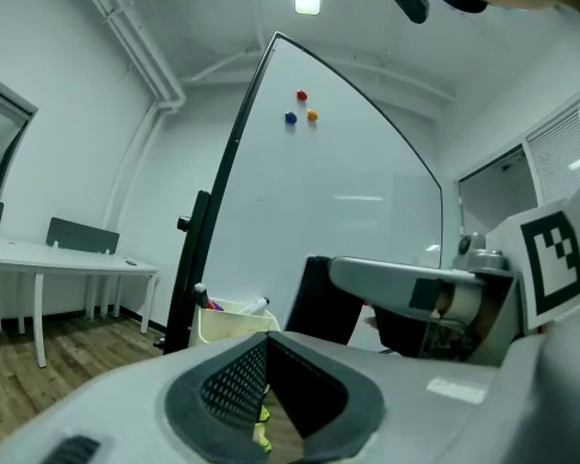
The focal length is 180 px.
Question: dist pixel column 207, row 128 to the box at column 230, row 323?
Answer: Roughly 238.1 cm.

Question: In the actual world, pixel column 267, row 150 is how far from pixel column 370, row 141?
Answer: Roughly 38.8 cm.

Question: Hey, which is nearer the camera, the box at column 230, row 323 or pixel column 370, row 141?
Answer: The box at column 230, row 323.

Question: how far pixel column 110, row 342 from pixel column 306, row 104
Answer: Roughly 222.8 cm.

Question: Is pixel column 267, row 150 less than 20 cm out from the lens? (Y/N)
Answer: N.

Question: Estimate how far from the lens pixel column 207, row 128 is.
Answer: Roughly 191.5 cm.

Question: How far off is pixel column 306, row 104 from whoever took this picture?
Answer: Roughly 41.1 cm.

